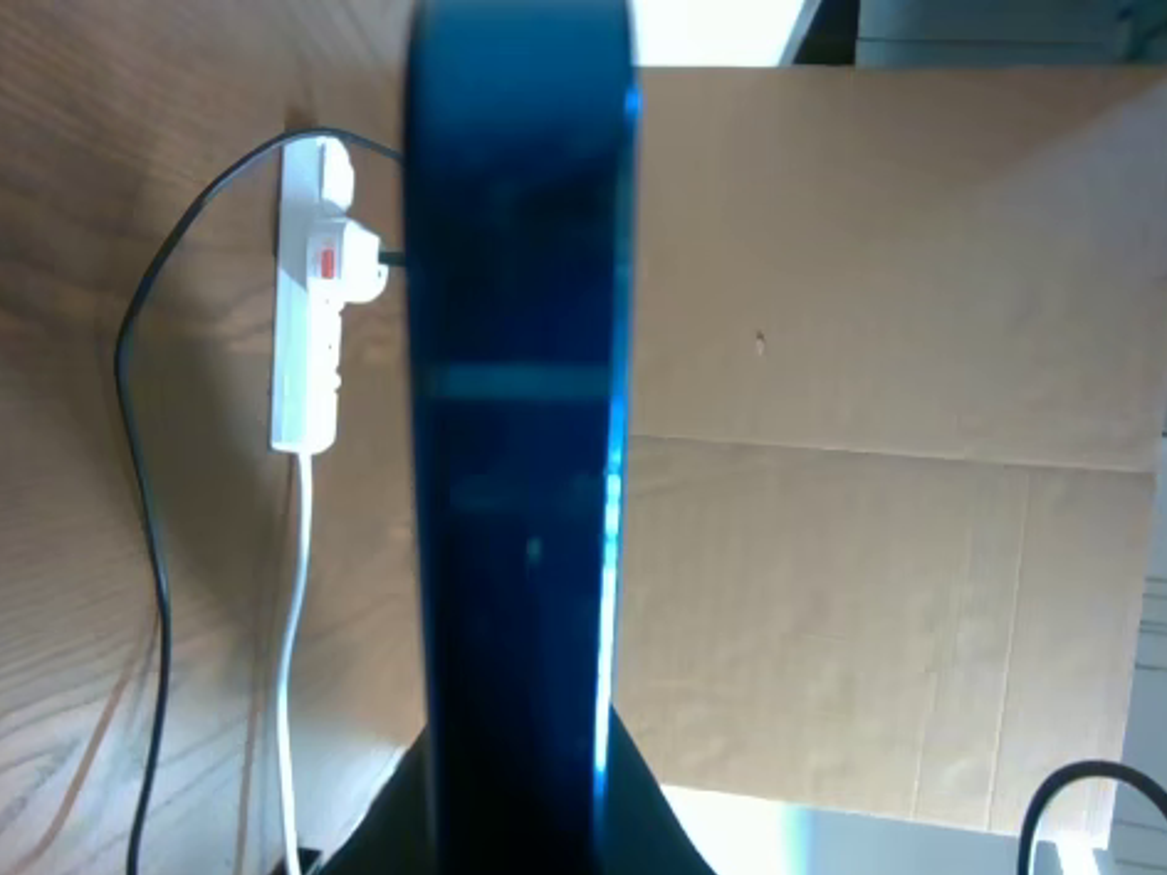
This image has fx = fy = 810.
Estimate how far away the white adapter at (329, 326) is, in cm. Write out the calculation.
Real size ≈ 20.3 cm
Edges: (325, 449), (336, 140)
Size in the image = √((336 - 325)² + (449 - 140)²) = 309 px
Depth = focal length × real size / size in the image = 810 × 20.3 / 309 = 53.2 cm
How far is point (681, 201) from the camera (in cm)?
87.2
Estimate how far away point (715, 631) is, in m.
0.920
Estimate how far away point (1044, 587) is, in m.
0.842
